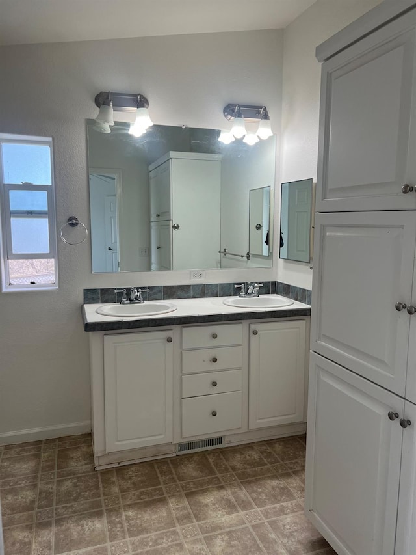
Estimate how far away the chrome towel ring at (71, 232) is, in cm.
262.3
